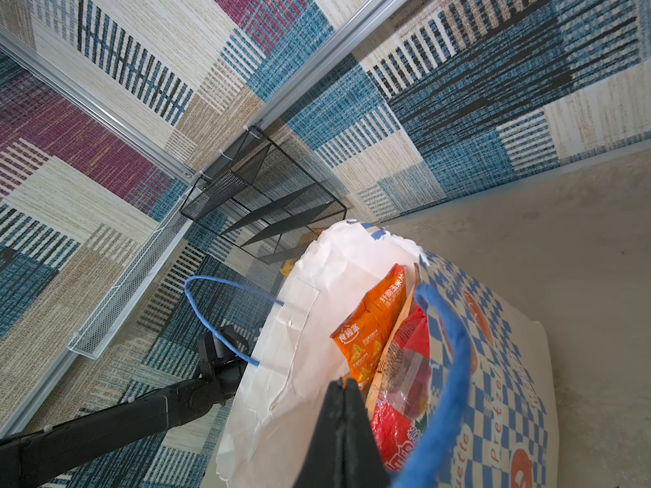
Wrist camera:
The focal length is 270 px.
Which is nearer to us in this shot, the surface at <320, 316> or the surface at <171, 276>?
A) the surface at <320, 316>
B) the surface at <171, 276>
A
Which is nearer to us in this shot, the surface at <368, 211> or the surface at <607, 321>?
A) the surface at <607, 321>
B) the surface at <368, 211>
A
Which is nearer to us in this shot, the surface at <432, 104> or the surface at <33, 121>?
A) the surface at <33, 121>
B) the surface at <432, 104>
B
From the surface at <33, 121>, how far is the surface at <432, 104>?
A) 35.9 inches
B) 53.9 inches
A
